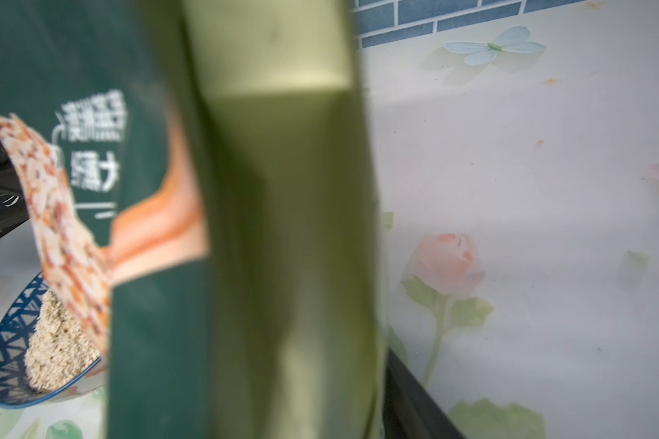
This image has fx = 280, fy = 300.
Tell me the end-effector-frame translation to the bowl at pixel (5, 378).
18.0 cm left, then 7.9 cm down, then 4.3 cm forward
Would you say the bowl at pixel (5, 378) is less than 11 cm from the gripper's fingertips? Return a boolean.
False
